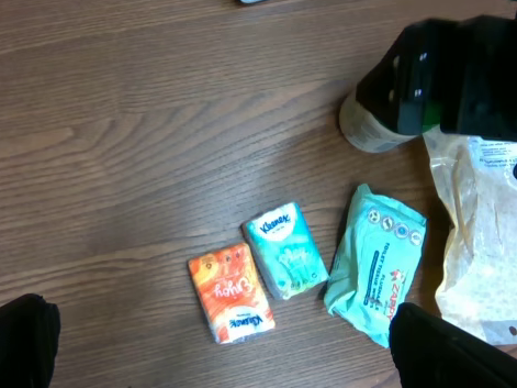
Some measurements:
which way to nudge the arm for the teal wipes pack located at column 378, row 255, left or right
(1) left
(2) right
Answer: 2
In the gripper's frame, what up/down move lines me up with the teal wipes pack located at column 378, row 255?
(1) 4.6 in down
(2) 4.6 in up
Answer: 1
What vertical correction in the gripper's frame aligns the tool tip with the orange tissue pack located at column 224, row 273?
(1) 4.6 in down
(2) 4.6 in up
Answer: 1
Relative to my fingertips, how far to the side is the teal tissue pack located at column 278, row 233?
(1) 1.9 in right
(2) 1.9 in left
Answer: 1
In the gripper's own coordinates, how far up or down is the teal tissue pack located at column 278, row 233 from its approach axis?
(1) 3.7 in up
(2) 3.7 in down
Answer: 2
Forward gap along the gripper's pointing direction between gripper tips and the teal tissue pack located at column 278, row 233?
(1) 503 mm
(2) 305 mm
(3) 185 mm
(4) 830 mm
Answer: 3
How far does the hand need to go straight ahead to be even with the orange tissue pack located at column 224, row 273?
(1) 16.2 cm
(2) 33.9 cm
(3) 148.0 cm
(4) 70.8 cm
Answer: 1
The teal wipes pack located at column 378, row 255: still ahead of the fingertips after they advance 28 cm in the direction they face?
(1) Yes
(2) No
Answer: 2
